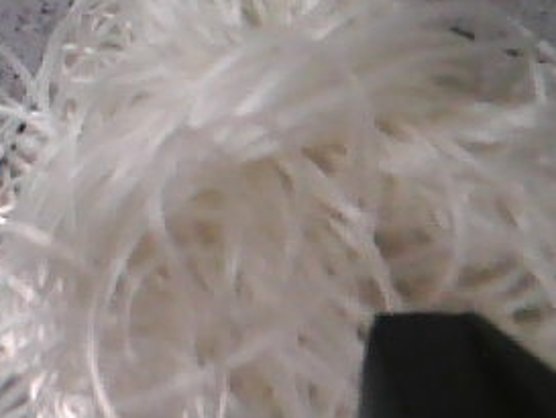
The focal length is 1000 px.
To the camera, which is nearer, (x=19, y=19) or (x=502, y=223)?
(x=502, y=223)

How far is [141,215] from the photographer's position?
0.17 meters

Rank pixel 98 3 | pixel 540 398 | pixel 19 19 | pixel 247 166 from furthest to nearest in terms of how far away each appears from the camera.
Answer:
pixel 19 19
pixel 98 3
pixel 247 166
pixel 540 398

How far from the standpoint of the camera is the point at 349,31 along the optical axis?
178 millimetres

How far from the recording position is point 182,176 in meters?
0.17

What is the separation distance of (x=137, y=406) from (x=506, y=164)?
0.08 m

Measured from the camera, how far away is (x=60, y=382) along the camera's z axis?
0.630 ft

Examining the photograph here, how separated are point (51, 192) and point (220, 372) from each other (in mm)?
43

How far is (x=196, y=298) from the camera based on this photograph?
172 mm

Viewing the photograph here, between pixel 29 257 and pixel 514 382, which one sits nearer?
pixel 514 382

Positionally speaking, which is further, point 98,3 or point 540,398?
point 98,3

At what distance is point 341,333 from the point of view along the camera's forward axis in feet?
0.57

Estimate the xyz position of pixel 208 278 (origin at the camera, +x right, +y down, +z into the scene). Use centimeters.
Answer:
(-1.2, 1.2, 17.2)

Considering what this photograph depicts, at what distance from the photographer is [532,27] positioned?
30.5 cm

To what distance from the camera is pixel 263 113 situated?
0.549 feet

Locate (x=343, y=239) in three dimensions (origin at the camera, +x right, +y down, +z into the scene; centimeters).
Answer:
(1.1, 0.5, 17.3)

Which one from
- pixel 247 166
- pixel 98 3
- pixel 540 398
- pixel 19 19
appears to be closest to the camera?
pixel 540 398

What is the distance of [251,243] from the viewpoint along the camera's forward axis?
17.1 centimetres

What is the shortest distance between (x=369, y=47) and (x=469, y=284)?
0.145ft

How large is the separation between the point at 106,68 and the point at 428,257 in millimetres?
67

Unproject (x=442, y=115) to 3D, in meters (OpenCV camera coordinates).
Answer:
(0.029, -0.017, 0.182)

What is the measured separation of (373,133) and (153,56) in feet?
0.14
